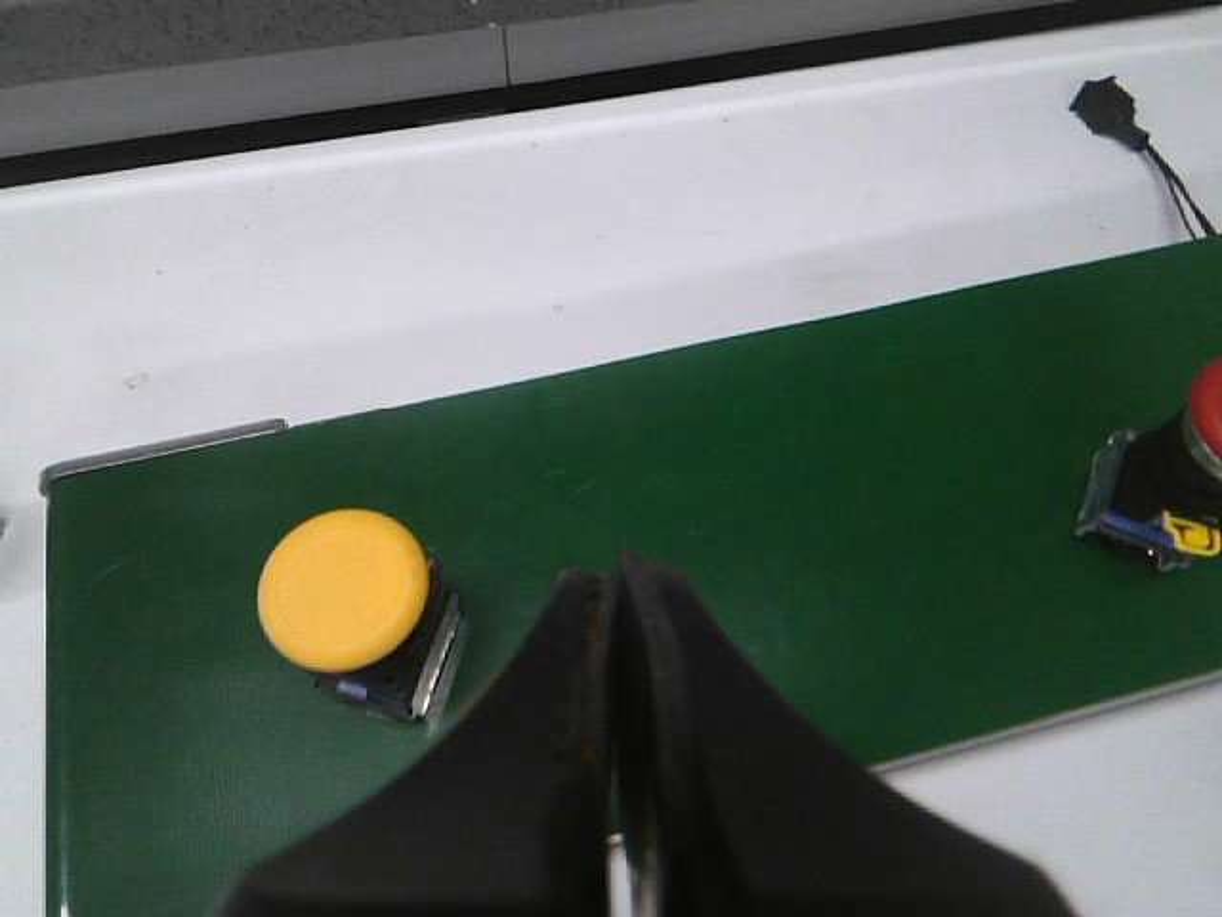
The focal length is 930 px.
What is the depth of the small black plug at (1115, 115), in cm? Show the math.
True size ≈ 4.4 cm
Opposite edges: (1084, 84), (1146, 146)
Apparent size = √((1146 - 1084)² + (146 - 84)²) = 88 px
Depth = focal length × true size / apparent size = 930 × 4.4 / 88 = 46.5 cm
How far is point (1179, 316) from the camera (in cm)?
34.0
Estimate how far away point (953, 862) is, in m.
0.061
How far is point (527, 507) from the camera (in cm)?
30.5
